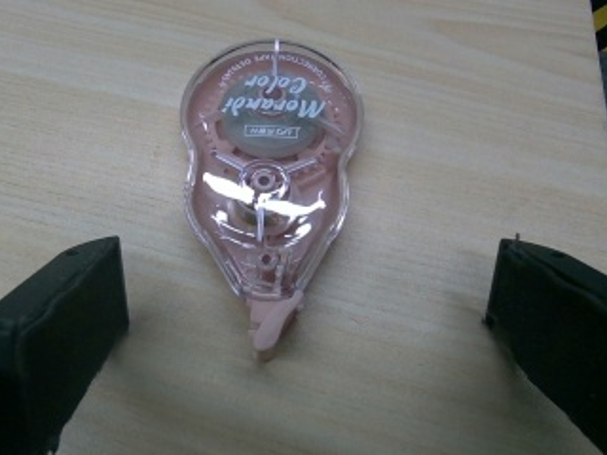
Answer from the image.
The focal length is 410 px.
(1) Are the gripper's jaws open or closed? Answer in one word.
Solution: Open
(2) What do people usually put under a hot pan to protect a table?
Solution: A trivet or heat mat
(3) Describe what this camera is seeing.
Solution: A pink correction-tape dispenser with a clear shell lies on a pale wooden surface. A dark gripper jaw reaches in from each side of the view, and neither one is touching the dispenser.
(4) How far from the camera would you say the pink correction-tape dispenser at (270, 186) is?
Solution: 4.1 inches
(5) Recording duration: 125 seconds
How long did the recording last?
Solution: The recording lasted 125 seconds.
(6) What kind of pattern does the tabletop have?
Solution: Light wood grain
